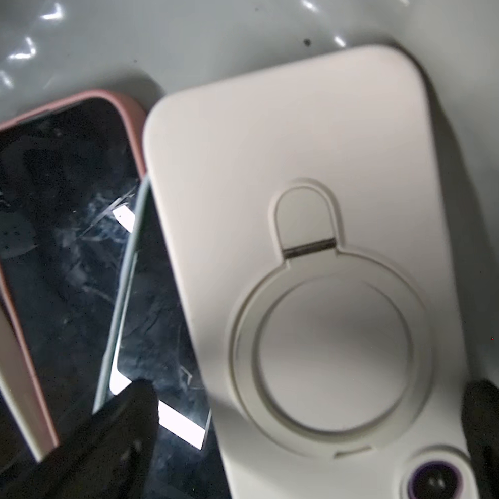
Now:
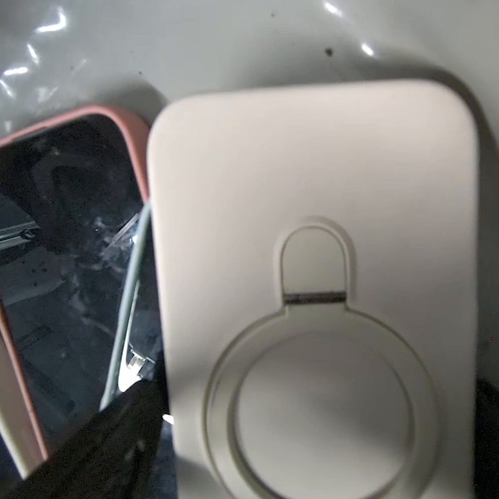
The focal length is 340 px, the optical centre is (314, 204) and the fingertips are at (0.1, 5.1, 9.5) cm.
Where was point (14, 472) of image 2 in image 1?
[19, 435]
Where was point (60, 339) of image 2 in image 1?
[62, 307]
